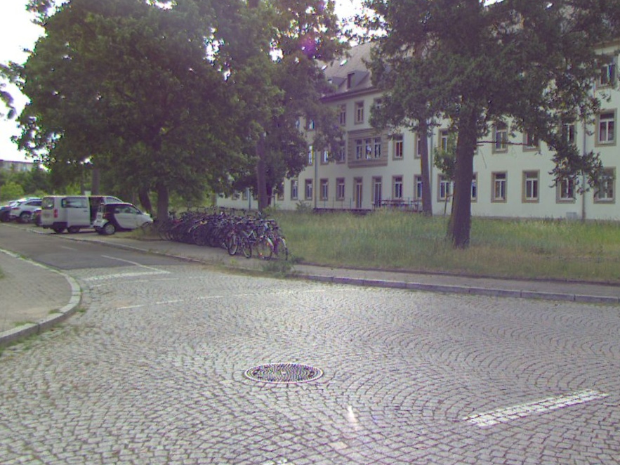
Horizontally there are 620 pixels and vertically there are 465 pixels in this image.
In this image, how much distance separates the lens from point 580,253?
59.2ft

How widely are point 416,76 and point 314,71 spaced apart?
168 ft

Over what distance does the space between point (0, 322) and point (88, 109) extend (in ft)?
60.9

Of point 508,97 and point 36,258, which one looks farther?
point 36,258

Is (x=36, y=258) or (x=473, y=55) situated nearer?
(x=473, y=55)

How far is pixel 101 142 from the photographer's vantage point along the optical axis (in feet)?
98.9

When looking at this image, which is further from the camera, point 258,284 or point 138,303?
point 258,284

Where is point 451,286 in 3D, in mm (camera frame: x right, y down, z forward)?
(2750, 999, 13359)

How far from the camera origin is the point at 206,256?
1926 cm

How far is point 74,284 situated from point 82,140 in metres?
15.1

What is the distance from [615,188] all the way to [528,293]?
33.8m

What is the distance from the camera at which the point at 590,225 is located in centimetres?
3179

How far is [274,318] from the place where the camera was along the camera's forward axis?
9.12 metres

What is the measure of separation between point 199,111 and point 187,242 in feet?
24.8

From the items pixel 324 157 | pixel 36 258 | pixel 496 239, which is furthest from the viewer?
pixel 324 157

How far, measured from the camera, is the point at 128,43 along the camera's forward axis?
25224 millimetres

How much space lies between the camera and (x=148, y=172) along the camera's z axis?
92.9 ft

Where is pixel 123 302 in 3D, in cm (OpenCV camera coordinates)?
(-293, 105, 1110)

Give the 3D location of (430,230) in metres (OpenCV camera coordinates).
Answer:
(3.93, -0.05, 22.25)

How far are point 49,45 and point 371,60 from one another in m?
13.6

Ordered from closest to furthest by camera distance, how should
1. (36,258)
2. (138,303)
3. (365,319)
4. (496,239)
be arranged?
(365,319), (138,303), (36,258), (496,239)

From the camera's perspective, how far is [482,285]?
13.1 meters

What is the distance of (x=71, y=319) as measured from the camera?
9.53 meters
